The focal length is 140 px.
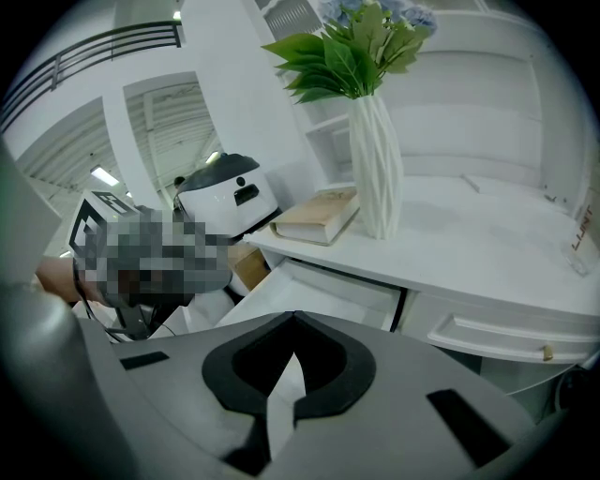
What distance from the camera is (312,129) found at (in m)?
0.435

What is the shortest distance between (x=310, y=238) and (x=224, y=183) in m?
0.613

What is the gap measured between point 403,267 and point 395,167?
13.2cm

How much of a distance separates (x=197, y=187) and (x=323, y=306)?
759mm

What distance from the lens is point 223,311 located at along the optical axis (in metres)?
0.743

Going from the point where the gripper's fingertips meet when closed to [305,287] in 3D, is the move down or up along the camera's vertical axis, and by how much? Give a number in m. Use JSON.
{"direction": "down", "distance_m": 0.097}

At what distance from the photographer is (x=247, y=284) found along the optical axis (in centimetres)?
53.4

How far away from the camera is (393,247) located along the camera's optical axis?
0.196 m

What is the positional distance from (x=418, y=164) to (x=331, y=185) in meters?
0.392

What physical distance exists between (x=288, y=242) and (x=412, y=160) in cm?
61.9

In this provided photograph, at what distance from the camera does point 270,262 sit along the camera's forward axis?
446mm

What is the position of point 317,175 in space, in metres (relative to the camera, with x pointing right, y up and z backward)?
(0.077, 0.267, -0.549)

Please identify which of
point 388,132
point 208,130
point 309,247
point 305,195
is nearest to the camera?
point 388,132

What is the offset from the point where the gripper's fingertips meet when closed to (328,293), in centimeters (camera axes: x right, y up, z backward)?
(9.4, -10.1, -28.7)

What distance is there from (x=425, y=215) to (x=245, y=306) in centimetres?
49.4

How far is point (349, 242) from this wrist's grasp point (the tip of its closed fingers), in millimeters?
174

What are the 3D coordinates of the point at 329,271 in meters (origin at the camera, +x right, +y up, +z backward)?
(0.082, -0.081, -0.366)

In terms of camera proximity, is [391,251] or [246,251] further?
[246,251]

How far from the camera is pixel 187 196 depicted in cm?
62.1

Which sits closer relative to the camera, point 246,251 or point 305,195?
point 246,251

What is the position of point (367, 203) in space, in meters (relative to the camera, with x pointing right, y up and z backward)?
(0.103, 0.055, -0.197)

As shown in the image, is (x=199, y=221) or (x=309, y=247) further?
(x=199, y=221)

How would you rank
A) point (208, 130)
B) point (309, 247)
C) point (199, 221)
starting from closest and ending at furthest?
point (309, 247), point (199, 221), point (208, 130)

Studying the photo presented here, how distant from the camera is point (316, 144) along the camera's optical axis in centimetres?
51.0

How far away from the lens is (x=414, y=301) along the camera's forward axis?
166 mm

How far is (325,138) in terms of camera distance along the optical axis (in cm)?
55.6

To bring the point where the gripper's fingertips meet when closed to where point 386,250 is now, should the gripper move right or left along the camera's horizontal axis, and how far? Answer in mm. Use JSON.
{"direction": "right", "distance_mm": 140}
